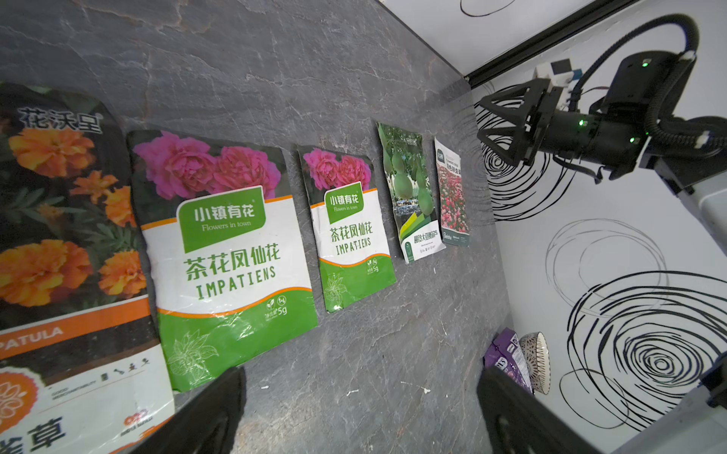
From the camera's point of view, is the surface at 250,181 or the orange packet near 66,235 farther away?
the surface at 250,181
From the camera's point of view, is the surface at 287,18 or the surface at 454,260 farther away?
the surface at 454,260
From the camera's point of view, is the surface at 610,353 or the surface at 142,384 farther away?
the surface at 610,353
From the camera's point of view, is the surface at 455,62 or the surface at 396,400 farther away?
the surface at 455,62
